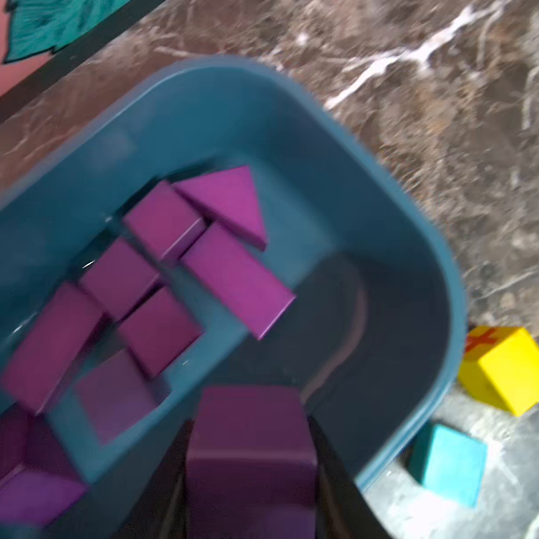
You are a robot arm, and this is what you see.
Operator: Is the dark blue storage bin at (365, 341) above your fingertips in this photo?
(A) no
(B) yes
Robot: (B) yes
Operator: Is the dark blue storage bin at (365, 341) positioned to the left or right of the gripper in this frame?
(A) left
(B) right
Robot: (B) right
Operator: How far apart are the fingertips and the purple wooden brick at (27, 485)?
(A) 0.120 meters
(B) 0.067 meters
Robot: (A) 0.120 meters
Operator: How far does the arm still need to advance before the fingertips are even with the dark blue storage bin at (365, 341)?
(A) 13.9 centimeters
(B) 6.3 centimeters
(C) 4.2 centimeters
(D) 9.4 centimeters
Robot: (B) 6.3 centimeters
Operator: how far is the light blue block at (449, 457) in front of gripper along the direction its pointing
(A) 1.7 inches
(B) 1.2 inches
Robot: (B) 1.2 inches
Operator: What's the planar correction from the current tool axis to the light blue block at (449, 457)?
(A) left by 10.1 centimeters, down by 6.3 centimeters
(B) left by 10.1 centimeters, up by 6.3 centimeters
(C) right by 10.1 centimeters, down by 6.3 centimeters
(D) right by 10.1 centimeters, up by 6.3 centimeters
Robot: (C) right by 10.1 centimeters, down by 6.3 centimeters
